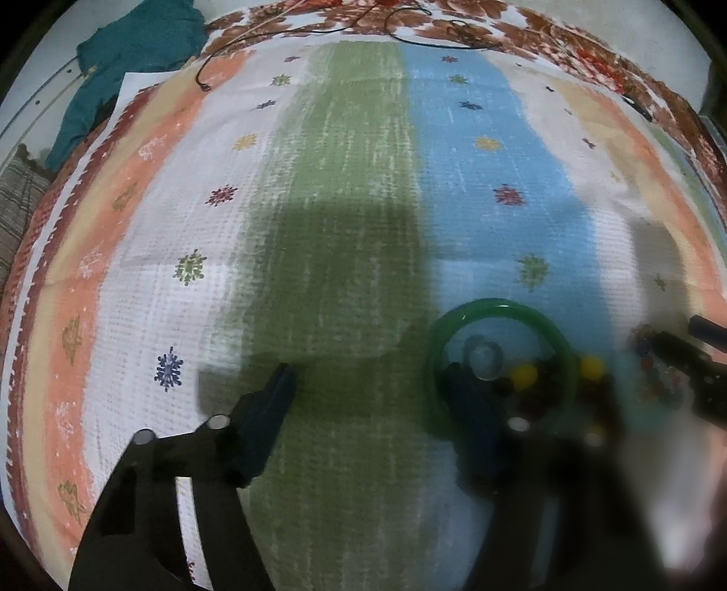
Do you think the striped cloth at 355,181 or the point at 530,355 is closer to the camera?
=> The point at 530,355 is closest.
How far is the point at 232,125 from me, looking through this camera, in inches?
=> Roughly 7.7in from the viewpoint.
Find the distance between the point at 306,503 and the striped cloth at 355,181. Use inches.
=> Roughly 6.8in in a straight line.
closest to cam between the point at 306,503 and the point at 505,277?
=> The point at 306,503 is in front.
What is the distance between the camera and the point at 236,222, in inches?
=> 5.9in, roughly.
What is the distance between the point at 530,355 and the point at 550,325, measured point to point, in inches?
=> It comes to 0.7in.
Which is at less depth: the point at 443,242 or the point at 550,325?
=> Looks like the point at 550,325.
